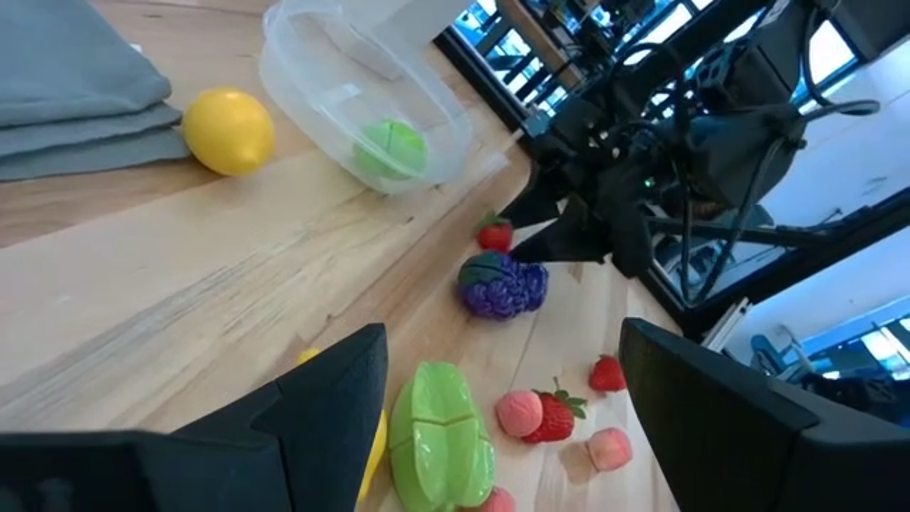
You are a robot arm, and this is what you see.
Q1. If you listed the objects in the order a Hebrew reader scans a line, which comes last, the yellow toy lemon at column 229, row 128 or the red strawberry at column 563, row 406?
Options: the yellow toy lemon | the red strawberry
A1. the yellow toy lemon

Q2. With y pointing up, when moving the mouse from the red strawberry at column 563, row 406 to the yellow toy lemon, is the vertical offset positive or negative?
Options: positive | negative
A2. positive

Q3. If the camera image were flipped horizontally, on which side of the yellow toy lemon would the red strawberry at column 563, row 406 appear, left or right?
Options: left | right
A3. left

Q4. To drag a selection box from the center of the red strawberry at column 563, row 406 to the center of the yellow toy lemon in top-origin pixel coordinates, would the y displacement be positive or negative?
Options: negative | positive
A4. negative

